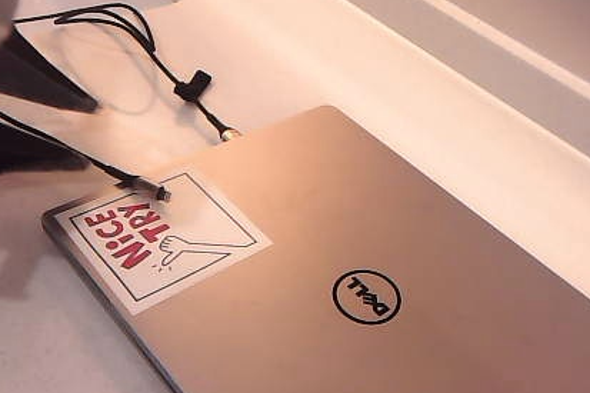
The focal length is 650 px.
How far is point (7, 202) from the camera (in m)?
0.409
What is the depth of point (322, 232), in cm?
40.9
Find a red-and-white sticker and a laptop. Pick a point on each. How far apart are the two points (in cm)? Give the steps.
Red-and-white sticker: at (152, 247), depth ≈ 37.6 cm
Laptop: at (310, 282), depth ≈ 37.7 cm
Difference in the image plane ≈ 9.3 cm
Depth difference = 37.7 - 37.6 = 0.1 cm
Distance = √(difference in the image plane² + depth difference²) = √(9.3² + 0.1²) = 9.3 cm
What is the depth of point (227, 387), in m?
0.319
